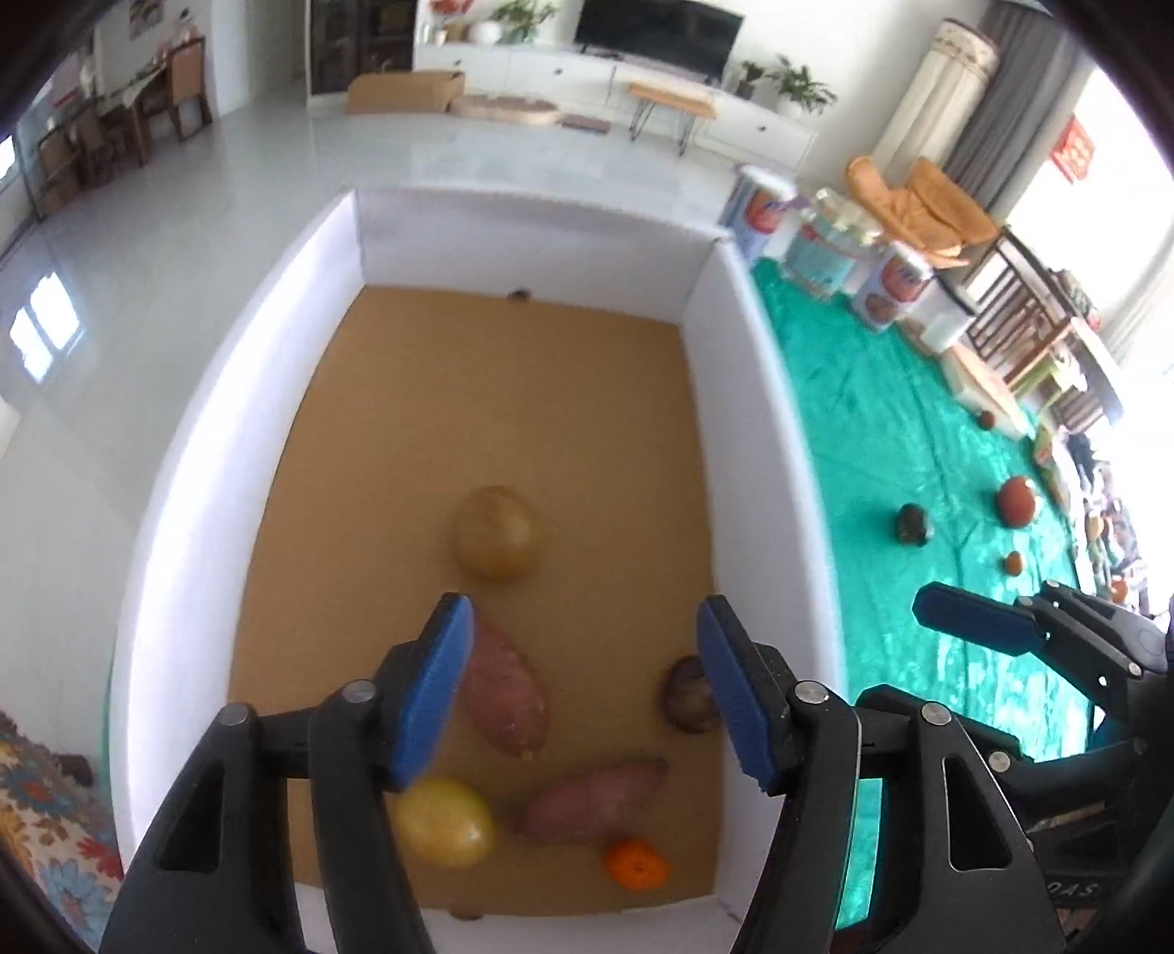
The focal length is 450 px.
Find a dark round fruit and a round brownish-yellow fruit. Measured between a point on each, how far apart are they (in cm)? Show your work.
Dark round fruit: pixel (688, 694), depth: about 20.8 cm
Round brownish-yellow fruit: pixel (500, 533), depth: about 22.4 cm
Difference in the image plane: about 12.5 cm
Depth difference = 22.4 - 20.8 = 1.6 cm
Total distance = sqrt(difference in the image plane^2 + depth difference^2) = sqrt(12.5^2 + 1.6^2) = 12.6 cm
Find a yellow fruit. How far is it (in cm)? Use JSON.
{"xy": [445, 823], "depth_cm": 14.4}
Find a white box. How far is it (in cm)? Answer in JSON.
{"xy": [764, 456], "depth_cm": 22.4}
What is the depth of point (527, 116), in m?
1.727
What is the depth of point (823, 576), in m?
0.175
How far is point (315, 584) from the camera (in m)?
0.214
